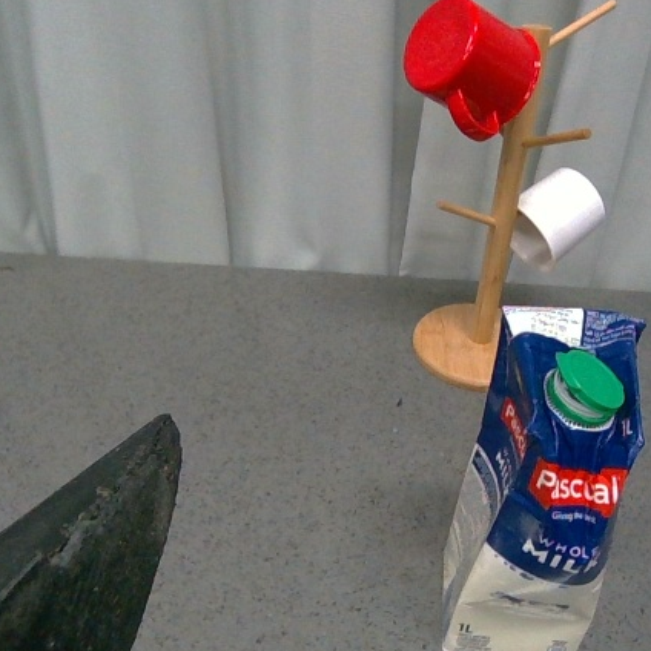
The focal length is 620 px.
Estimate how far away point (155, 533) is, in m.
0.09
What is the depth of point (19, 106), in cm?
63.0
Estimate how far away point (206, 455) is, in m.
0.46
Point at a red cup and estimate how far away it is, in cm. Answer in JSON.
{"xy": [469, 60], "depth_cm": 38.5}
